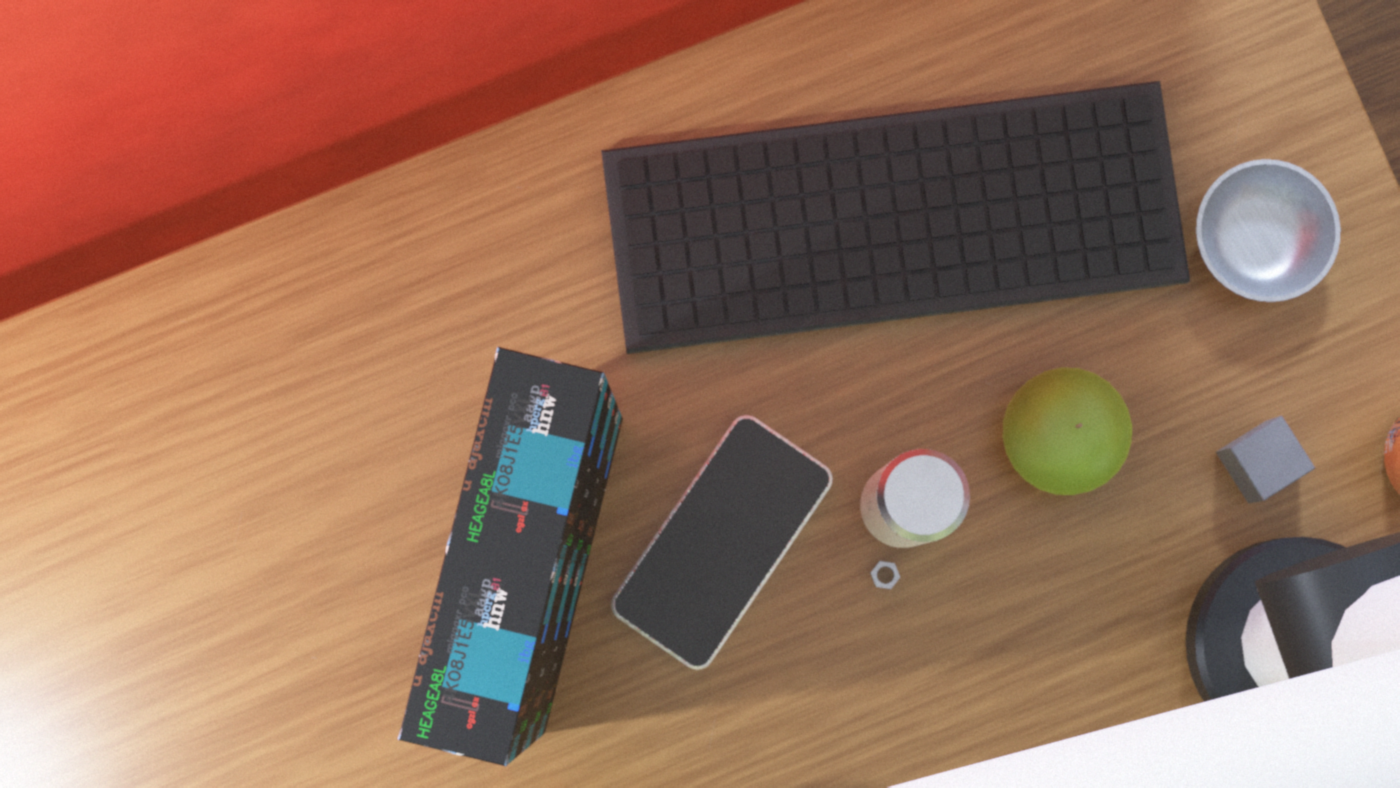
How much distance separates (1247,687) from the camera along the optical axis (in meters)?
1.31

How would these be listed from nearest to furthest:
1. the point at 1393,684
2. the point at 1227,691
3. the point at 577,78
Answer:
the point at 1393,684, the point at 1227,691, the point at 577,78

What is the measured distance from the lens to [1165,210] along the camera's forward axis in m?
1.36

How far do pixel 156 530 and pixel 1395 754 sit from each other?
83.4 centimetres

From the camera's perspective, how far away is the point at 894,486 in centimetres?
122.6

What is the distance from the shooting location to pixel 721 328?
135.5 cm

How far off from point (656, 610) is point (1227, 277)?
415 mm

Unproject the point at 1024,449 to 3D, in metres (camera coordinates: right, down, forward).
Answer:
(0.196, 0.034, 1.304)

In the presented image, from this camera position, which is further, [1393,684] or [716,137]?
[716,137]

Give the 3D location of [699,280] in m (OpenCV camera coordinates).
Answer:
(0.000, -0.071, 1.355)

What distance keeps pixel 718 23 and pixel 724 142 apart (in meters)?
0.29

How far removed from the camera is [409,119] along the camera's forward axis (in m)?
1.55

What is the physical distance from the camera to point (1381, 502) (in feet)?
4.46

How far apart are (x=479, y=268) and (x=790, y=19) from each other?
256 mm

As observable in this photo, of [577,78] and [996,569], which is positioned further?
[577,78]

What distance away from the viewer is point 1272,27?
1.39 metres

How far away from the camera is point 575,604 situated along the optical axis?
4.377 ft
